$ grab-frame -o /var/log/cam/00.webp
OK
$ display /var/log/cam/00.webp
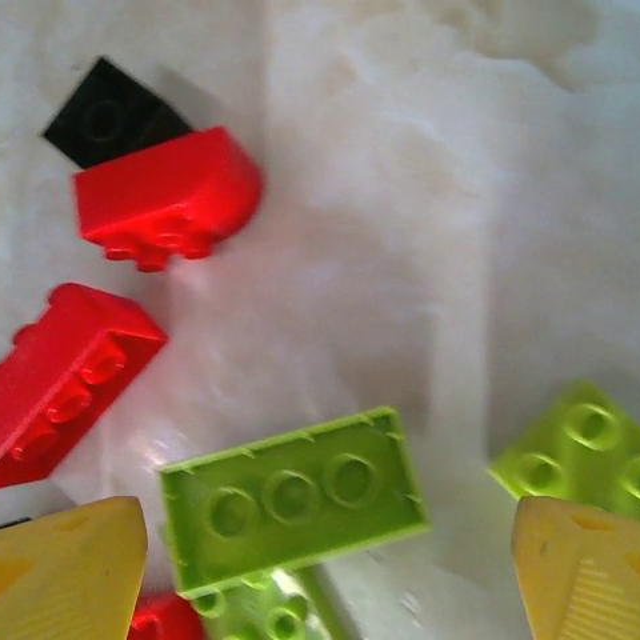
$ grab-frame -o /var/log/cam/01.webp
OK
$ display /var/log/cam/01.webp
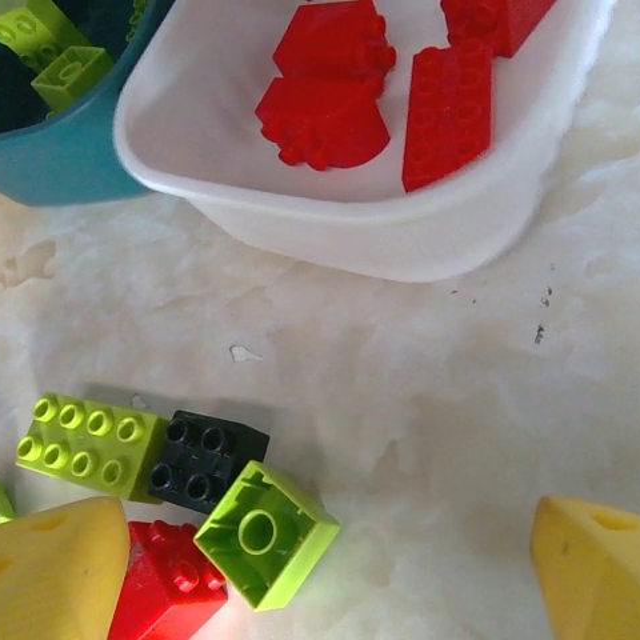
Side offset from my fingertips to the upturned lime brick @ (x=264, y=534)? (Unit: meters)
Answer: 0.020m to the left
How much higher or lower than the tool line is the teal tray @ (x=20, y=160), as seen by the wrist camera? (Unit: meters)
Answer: 0.037m up
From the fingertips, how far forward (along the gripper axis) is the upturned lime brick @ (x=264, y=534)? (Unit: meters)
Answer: 0.051m
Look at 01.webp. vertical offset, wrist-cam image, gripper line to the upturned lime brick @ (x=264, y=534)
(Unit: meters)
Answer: 0.058m down
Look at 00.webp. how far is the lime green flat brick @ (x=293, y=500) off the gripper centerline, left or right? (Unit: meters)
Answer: 0.009m to the left
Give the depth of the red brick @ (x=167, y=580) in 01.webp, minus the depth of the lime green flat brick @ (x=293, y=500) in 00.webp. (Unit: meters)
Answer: 0.025m
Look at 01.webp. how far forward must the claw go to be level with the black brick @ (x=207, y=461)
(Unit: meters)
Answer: 0.073m
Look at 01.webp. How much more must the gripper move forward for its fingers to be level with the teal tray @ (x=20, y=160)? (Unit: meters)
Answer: 0.181m
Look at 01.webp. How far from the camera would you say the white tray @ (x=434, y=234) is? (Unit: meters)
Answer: 0.170m
